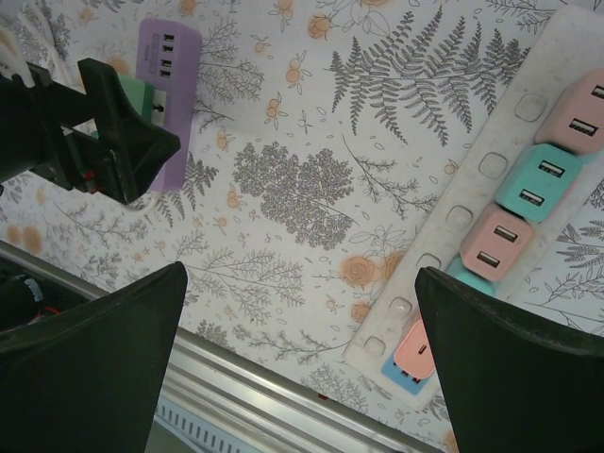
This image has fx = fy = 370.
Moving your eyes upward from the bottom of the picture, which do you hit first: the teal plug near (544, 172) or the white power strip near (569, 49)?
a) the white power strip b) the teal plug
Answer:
b
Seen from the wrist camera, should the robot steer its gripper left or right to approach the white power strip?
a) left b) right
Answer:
b
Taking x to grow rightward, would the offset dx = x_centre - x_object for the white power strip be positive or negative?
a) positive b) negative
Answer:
b
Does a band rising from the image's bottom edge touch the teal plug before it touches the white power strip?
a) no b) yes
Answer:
b
